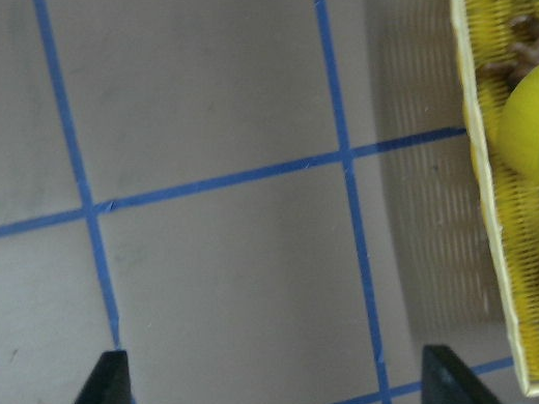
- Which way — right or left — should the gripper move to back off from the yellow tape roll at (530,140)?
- left
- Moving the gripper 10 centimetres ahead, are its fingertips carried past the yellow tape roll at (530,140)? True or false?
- false
